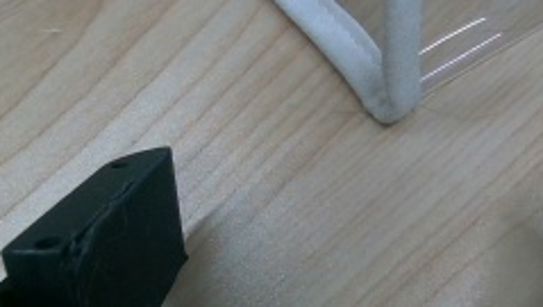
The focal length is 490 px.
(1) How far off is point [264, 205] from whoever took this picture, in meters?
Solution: 0.108 meters
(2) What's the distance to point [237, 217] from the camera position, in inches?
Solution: 4.2 inches
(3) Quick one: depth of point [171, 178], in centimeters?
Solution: 9.1 centimeters
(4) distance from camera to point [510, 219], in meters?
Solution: 0.100 meters
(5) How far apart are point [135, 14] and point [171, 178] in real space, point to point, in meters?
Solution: 0.065 meters
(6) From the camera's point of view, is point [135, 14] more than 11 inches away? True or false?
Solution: false
